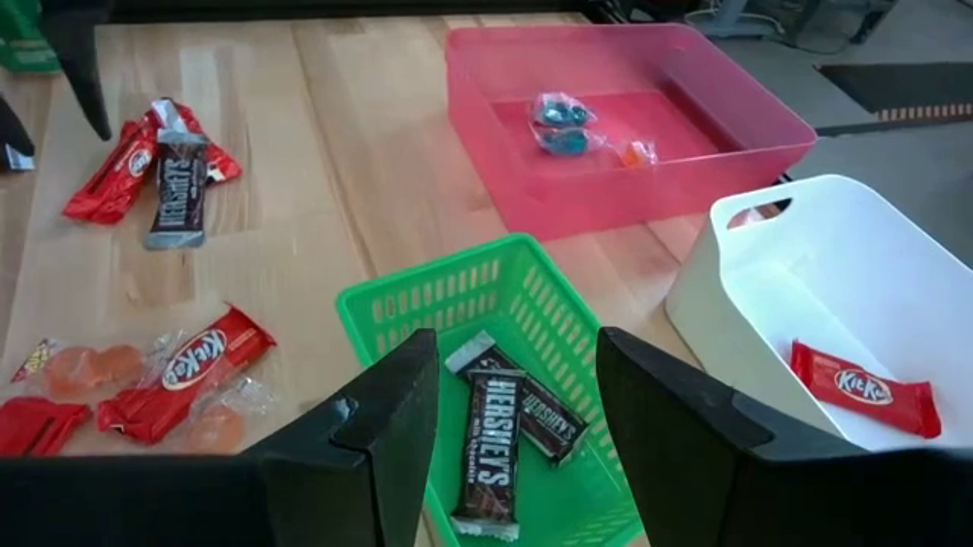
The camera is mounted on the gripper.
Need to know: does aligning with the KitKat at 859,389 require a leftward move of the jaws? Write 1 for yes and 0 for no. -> 0
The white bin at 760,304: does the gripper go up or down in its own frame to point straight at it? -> Move the gripper down.
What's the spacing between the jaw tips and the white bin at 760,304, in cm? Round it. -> approx 30 cm
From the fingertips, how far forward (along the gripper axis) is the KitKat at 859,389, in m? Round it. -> It's 0.16 m.
